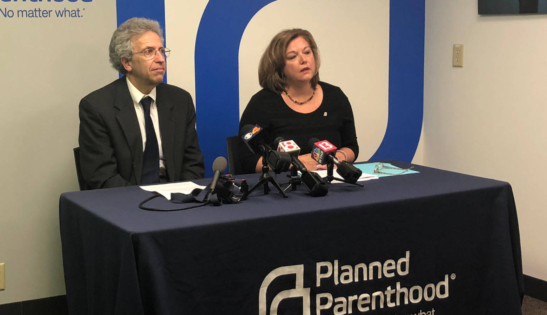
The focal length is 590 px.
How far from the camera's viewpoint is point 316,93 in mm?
3062

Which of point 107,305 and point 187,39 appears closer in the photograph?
point 107,305

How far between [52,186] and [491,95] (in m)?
2.52

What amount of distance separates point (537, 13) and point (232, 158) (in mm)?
1805

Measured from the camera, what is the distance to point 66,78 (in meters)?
2.99

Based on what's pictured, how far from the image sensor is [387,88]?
154 inches

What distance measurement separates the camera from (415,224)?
2.05 m

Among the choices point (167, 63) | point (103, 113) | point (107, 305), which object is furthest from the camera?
point (167, 63)

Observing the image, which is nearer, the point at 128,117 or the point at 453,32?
the point at 128,117

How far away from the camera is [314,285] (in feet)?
6.23

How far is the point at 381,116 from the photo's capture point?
154 inches

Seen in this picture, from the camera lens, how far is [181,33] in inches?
127

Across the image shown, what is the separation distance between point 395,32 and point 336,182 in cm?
192

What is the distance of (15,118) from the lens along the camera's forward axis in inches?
114

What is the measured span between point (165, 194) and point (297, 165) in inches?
18.6

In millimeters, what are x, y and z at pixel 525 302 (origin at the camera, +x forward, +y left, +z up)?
(3209, -1376, -791)

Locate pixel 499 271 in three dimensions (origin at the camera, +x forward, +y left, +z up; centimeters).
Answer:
(222, -85, -43)

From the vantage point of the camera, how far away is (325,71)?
371cm

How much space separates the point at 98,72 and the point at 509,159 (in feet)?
7.68

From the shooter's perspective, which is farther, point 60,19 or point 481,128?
point 481,128

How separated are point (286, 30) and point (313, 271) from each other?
1.49 metres

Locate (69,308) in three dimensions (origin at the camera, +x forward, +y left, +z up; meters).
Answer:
(2.19, 0.76, -0.56)

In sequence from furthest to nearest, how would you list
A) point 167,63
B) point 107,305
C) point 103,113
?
point 167,63, point 103,113, point 107,305
